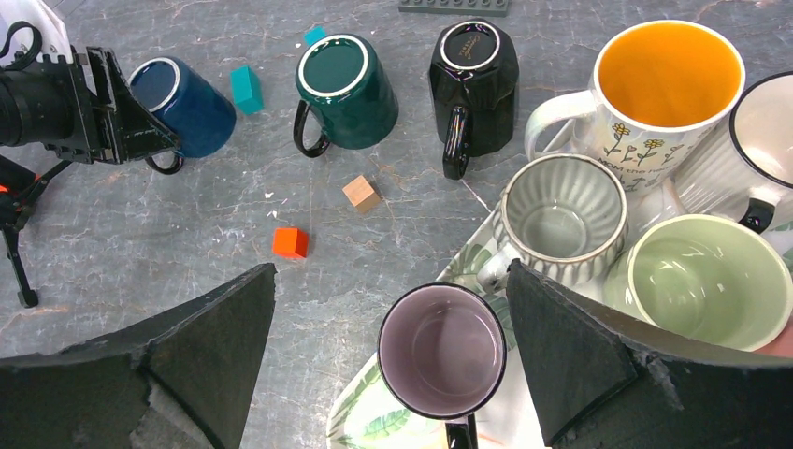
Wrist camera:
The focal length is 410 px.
Prompt: Coming at the dark blue mug at column 172, row 91 from the side opposite the green mug at column 348, row 97: is that the left or right in the camera image?
Response: Left

Prompt: If the wooden block at column 362, row 195 is handed over to where the dark blue mug at column 172, row 91 sits, which way does it travel in the image, left or right?
Response: Left

Prompt: Once the picture is rotated 180 degrees, which would have the larger top-origin y pixel value, the dark blue mug at column 172, row 91 or the wooden block at column 362, row 195?
Response: The dark blue mug

